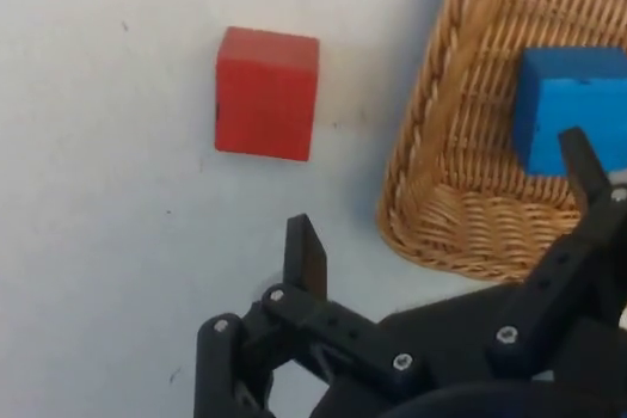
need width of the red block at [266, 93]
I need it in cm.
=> Approximately 4.8 centimeters.
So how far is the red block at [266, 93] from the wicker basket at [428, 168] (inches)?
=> Approximately 3.9 inches.
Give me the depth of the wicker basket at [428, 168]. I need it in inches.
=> Approximately 15.8 inches.
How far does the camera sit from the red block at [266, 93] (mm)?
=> Approximately 355 millimeters.
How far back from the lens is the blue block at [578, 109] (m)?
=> Approximately 0.341 meters.
